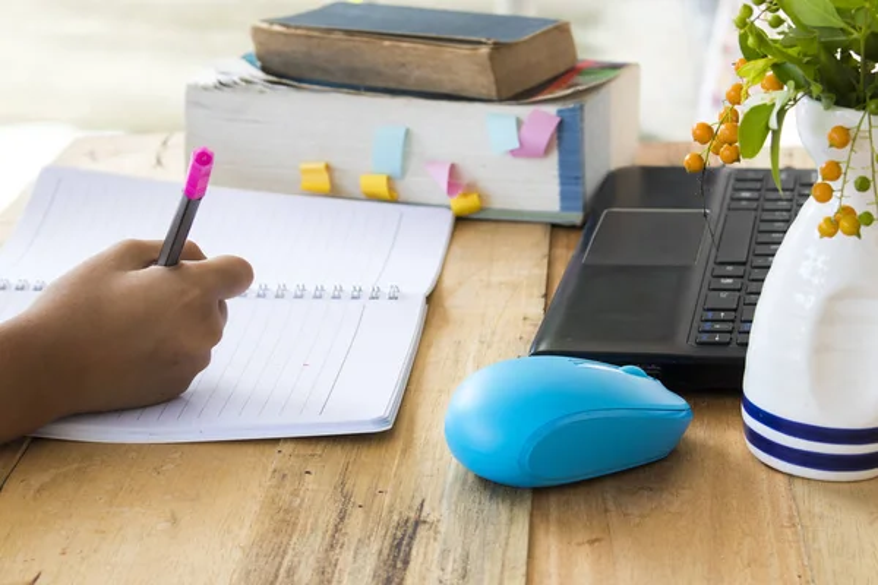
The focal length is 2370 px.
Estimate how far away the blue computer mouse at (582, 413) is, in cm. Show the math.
Edges: (444, 428), (691, 411)
Actual span: about 10.3 cm
Apparent span = sqrt((691 - 444)^2 + (428 - 411)^2) = 248 px
Depth = focal length * actual span / apparent span = 2370 * 10.3 / 248 = 98.4 cm
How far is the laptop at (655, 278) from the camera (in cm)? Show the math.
Edges: (752, 168), (673, 390)
Actual span: about 11.4 cm
Apparent span = sqrt((752 - 673)^2 + (390 - 168)^2) = 236 px
Depth = focal length * actual span / apparent span = 2370 * 11.4 / 236 = 114.5 cm
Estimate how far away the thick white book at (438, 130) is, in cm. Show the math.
Edges: (185, 132), (638, 141)
Actual span: about 24.9 cm
Apparent span = sqrt((638 - 185)^2 + (141 - 132)^2) = 453 px
Depth = focal length * actual span / apparent span = 2370 * 24.9 / 453 = 130.3 cm
